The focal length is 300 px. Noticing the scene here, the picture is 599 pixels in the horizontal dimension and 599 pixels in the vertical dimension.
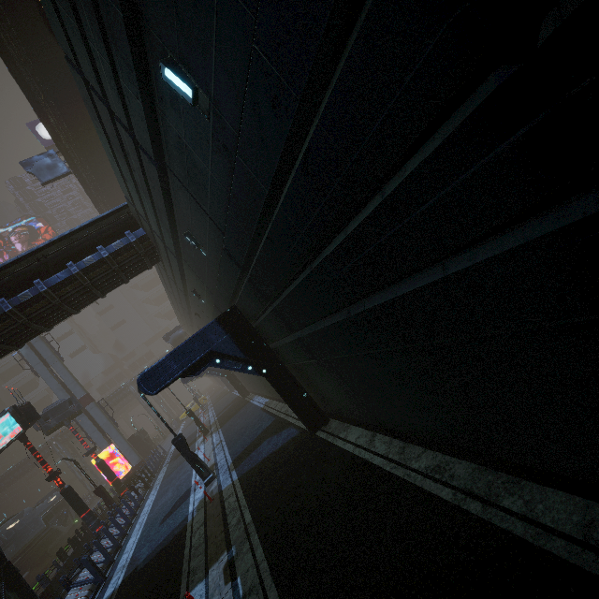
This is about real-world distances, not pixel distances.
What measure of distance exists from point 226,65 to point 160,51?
1.71 m

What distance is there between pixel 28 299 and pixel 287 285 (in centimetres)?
1233

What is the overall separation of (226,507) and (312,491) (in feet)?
14.3

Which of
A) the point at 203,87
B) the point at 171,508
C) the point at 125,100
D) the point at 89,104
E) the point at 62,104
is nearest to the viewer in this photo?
the point at 203,87

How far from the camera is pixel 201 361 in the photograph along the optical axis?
9250mm

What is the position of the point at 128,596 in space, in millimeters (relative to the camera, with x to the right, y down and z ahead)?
(-5253, 9139, 9211)

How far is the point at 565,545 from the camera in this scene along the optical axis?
122 inches

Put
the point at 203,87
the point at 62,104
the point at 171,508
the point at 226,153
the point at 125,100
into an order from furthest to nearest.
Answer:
the point at 62,104
the point at 171,508
the point at 125,100
the point at 226,153
the point at 203,87

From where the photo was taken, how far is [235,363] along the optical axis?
31.3 ft

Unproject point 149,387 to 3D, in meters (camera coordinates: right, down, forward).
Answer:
(-4.28, 2.50, 8.54)

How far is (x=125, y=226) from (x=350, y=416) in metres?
12.8

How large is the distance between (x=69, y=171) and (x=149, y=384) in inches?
1042

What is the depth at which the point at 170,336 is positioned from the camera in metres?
36.2

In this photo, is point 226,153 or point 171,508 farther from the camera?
point 171,508

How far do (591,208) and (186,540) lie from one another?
1274cm

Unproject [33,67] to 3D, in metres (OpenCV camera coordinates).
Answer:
(-14.92, -12.98, 16.78)

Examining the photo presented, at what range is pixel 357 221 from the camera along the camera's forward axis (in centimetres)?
329

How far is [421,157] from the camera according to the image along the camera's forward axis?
231 cm

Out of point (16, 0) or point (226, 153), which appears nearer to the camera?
point (226, 153)

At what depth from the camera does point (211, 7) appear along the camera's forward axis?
3.20m

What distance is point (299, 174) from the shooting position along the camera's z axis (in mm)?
3469

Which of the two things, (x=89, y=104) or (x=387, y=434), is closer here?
(x=387, y=434)

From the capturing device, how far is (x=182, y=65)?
421 cm
